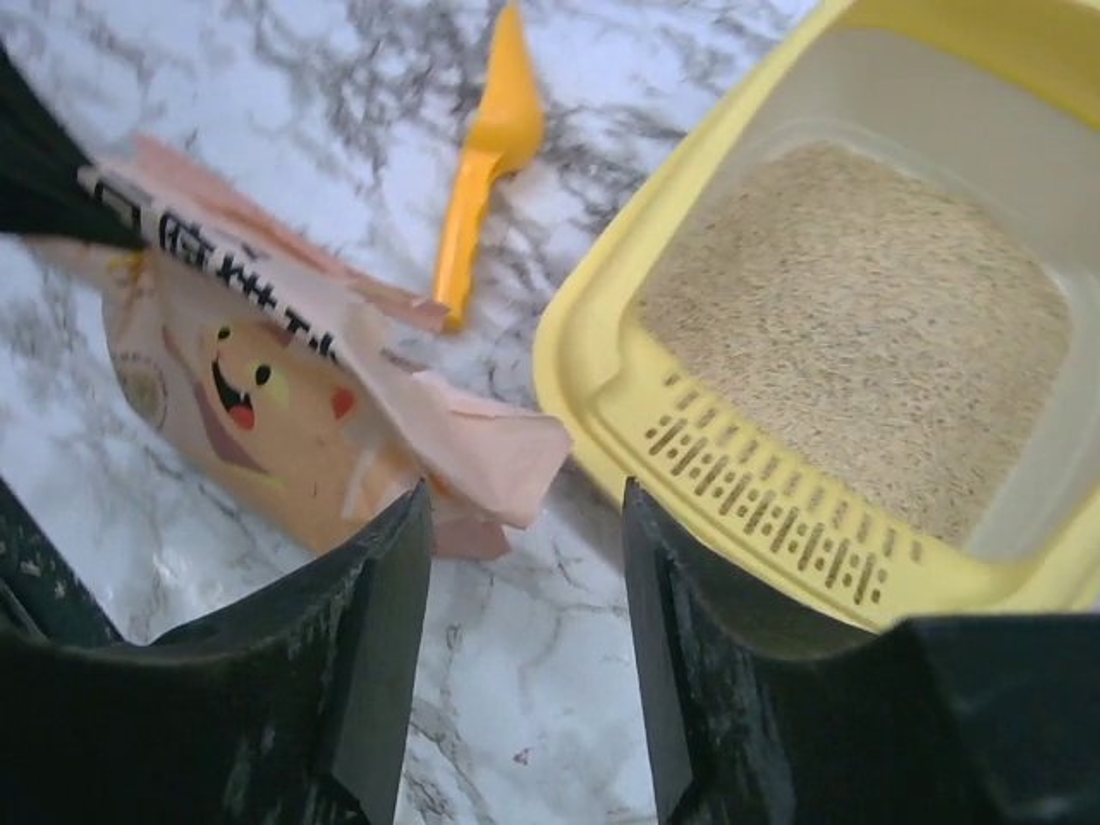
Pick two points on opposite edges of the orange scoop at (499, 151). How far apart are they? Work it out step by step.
Physical span ≈ 18.9 cm
Opposite edges: (451, 331), (526, 53)
Span in pixels = √((526 - 451)² + (331 - 53)²) = 288 px
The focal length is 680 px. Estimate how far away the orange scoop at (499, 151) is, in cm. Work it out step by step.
Distance from the camera = focal length · physical span / span in pixels = 680 · 18.9 / 288 = 44.6 cm
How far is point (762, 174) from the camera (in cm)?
45.1
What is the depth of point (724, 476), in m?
0.300
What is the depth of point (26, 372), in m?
0.400
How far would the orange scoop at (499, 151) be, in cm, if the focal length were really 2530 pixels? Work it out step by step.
Distance from the camera = focal length · physical span / span in pixels = 2530 · 18.9 / 288 = 166.0 cm
